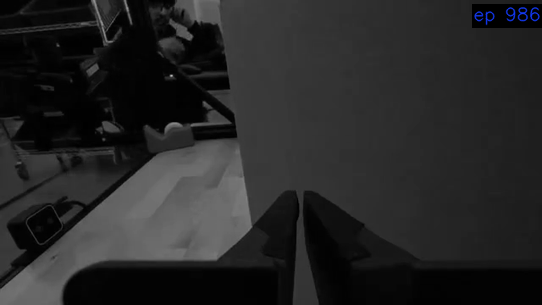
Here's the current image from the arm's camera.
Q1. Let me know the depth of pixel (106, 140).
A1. 87.2 cm

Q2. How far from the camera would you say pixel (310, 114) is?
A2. 14.9 cm

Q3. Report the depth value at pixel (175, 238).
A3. 38.6 cm

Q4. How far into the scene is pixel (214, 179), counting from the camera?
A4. 56.2 cm

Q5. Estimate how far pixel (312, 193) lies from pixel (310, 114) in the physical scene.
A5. 6.1 cm

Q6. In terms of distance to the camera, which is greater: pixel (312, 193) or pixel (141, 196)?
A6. pixel (141, 196)

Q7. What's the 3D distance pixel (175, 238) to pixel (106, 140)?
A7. 64.6 cm

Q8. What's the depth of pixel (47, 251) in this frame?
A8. 38.8 cm

